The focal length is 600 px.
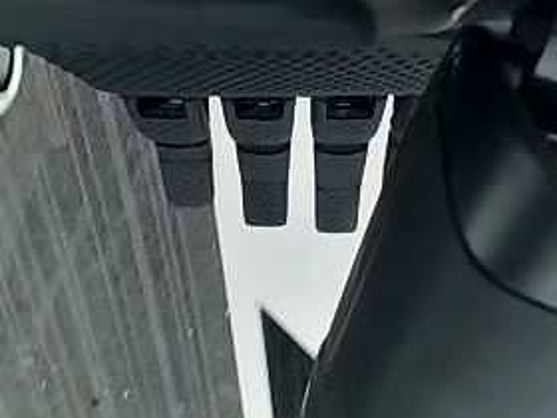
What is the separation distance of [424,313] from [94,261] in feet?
2.422

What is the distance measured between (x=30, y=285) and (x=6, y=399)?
167 mm

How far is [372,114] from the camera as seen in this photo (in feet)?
0.503

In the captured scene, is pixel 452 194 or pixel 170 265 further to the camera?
pixel 170 265

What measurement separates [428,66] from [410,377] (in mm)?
54

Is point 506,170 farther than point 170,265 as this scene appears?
No

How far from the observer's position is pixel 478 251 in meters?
0.055

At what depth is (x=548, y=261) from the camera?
5.3 centimetres

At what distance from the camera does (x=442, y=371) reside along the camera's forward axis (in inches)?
2.44

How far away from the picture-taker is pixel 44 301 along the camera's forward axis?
75.3 centimetres

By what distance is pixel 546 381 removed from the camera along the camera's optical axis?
0.059m

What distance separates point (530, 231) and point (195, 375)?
884 mm

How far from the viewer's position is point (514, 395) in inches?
2.38

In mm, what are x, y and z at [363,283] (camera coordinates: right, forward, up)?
(10, 70, -9)

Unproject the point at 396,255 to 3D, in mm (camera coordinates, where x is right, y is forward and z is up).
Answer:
(13, 63, -5)

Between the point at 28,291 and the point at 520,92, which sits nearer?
the point at 520,92

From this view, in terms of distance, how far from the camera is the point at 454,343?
6.0 cm

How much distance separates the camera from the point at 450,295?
0.191 ft

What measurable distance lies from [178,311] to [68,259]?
16.8cm

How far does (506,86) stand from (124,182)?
0.703 meters

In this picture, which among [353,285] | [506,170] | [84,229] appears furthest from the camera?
[84,229]

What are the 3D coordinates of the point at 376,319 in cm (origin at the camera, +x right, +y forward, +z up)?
(1.1, 6.6, -1.2)

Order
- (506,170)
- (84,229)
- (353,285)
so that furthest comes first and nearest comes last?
(84,229) → (353,285) → (506,170)
